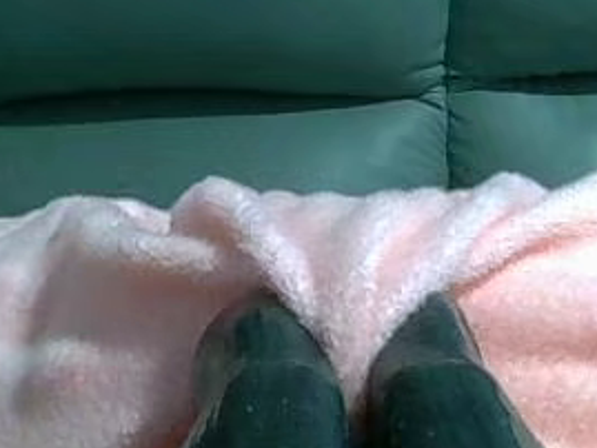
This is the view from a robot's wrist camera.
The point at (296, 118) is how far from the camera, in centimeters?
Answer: 82.3 centimeters
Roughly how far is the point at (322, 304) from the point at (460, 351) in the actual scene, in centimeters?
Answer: 1.5 centimeters
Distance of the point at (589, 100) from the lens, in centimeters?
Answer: 83.2 centimeters
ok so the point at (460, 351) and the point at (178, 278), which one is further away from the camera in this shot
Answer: the point at (178, 278)
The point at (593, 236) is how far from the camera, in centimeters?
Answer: 12.7 centimeters
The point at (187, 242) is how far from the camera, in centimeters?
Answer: 11.0 centimeters
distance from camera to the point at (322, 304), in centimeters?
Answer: 9.1 centimeters
